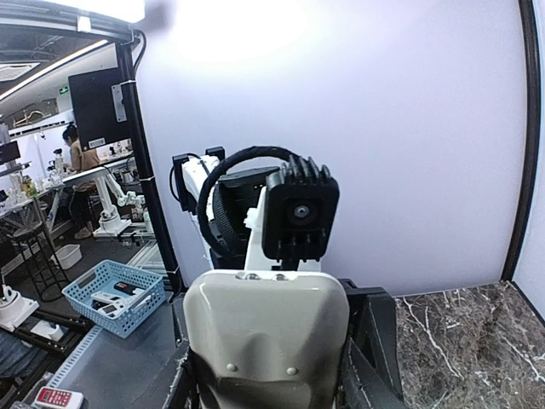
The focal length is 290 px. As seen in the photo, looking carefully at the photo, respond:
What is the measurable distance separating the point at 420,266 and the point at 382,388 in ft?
2.49

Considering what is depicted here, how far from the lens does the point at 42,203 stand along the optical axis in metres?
2.76

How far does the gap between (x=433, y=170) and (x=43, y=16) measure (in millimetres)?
875

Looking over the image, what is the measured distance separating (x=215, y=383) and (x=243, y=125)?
0.61 meters

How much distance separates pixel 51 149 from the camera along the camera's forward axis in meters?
2.99

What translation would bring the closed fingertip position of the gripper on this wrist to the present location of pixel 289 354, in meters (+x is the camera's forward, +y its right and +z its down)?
(-0.010, 0.007, -0.005)

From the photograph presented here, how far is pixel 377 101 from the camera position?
579 mm

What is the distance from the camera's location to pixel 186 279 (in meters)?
0.84

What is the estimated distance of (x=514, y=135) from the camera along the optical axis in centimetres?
54.3

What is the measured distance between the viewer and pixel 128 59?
0.60 metres

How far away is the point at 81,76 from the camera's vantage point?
66.1 cm

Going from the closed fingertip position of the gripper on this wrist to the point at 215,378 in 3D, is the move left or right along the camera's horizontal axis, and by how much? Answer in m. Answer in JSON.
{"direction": "left", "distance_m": 0.017}

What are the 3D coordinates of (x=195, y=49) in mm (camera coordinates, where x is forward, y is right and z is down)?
(590, -158, -355)

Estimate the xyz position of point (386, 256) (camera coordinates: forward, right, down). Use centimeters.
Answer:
(70.5, 31.6, 13.2)

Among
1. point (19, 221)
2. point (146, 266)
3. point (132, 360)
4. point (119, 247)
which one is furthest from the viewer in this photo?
point (19, 221)

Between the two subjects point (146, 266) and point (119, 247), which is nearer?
point (146, 266)

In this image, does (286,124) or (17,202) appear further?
(17,202)

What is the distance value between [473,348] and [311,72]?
70.4 cm

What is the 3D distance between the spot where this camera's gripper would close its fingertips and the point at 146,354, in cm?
66.3

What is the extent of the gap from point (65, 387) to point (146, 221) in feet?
2.74

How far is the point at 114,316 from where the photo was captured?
67.4 cm

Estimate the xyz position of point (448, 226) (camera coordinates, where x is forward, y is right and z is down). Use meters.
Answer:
(0.654, 0.478, 0.055)

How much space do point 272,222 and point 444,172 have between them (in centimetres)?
63.6

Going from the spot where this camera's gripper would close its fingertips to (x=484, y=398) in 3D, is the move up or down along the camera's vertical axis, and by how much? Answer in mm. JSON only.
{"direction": "down", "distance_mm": 311}

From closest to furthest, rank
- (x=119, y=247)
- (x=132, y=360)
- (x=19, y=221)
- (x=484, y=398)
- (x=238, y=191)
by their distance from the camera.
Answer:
(x=238, y=191) → (x=484, y=398) → (x=132, y=360) → (x=119, y=247) → (x=19, y=221)

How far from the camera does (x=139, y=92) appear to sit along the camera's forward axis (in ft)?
2.12

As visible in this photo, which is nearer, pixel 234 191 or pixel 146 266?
pixel 234 191
